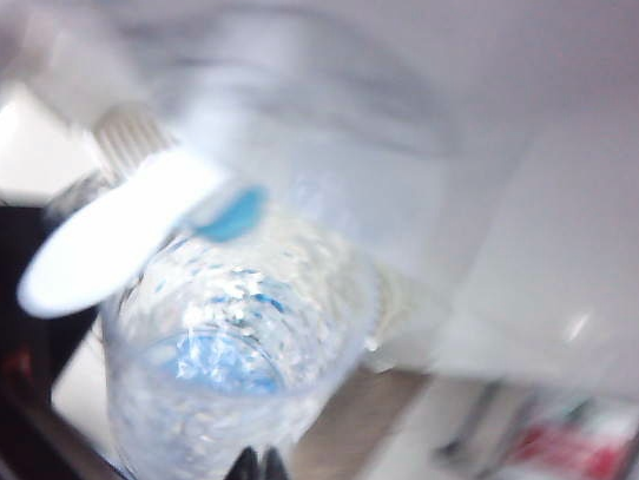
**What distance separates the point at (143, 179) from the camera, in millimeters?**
120

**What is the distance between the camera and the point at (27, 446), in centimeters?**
13.2

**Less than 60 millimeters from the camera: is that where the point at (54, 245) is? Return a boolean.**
false

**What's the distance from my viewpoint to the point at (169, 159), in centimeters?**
12.3

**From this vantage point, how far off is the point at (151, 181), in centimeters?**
12.1

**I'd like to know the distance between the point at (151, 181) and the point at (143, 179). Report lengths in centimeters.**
0.2

